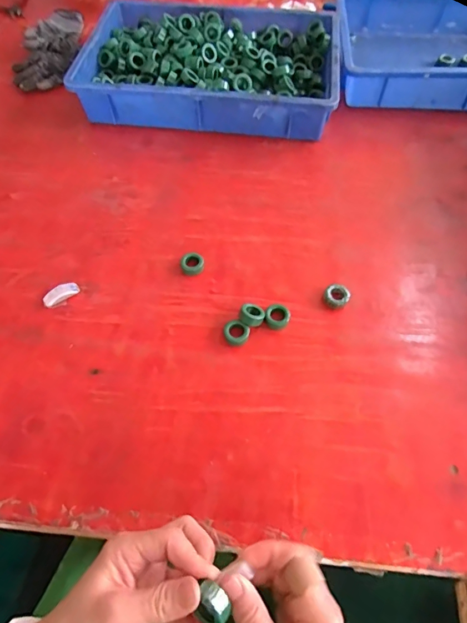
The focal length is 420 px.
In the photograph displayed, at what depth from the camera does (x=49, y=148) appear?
0.690 m

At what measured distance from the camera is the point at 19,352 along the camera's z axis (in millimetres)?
507

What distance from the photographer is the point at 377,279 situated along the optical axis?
0.547 metres

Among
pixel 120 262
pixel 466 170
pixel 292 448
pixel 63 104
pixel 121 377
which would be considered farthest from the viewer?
pixel 63 104

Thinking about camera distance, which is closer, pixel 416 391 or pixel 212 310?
pixel 416 391

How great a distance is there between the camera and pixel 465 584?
1.276ft

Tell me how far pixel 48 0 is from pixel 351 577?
1.598m

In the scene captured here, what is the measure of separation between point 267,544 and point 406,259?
1.341 ft

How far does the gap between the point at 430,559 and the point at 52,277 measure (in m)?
0.530

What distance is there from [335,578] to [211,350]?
915mm

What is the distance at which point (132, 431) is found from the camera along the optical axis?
45.9 cm

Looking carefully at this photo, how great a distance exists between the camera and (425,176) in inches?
25.63

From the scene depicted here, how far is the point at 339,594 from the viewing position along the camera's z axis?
1069 millimetres

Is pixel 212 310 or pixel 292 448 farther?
pixel 212 310

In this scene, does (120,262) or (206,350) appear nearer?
(206,350)

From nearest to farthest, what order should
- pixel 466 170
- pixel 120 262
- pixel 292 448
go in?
pixel 292 448
pixel 120 262
pixel 466 170

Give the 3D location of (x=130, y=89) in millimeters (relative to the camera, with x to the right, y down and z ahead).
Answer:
(-163, -351, 652)

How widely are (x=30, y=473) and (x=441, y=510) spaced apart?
0.419m

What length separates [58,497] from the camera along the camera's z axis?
0.427m

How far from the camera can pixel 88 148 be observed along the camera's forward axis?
2.260 ft

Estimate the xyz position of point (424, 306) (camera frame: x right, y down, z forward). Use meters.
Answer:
(0.243, -0.007, 0.525)

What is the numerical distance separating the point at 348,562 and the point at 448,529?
0.343 ft

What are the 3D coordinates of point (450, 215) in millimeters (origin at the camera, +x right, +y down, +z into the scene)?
(319, -141, 603)
